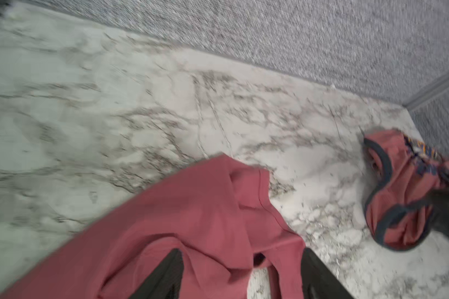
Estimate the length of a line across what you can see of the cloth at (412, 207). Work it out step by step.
True size ≈ 25.4 cm
Edges: (412, 139), (412, 247)
Size in the image = 247 − 139 = 108 px
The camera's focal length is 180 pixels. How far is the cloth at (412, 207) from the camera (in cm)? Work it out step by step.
Depth = focal length × true size / size in the image = 180 × 25.4 / 108 = 42.3 cm
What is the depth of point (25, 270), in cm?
21.0
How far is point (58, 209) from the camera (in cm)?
24.0
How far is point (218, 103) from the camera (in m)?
0.401
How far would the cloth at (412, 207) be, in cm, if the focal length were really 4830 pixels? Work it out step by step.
Depth = focal length × true size / size in the image = 4830 × 25.4 / 108 = 1135.9 cm
